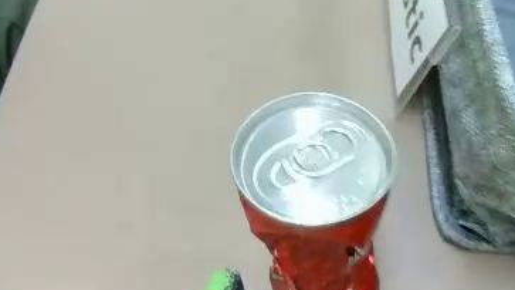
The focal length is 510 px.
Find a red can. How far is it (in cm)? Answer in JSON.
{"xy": [311, 213], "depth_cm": 14.7}
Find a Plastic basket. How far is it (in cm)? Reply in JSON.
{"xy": [493, 186], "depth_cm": 20.8}
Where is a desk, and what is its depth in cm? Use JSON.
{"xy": [124, 144], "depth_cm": 31.5}
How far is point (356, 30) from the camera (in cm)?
33.1
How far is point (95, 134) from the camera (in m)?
0.323
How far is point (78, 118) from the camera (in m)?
0.332
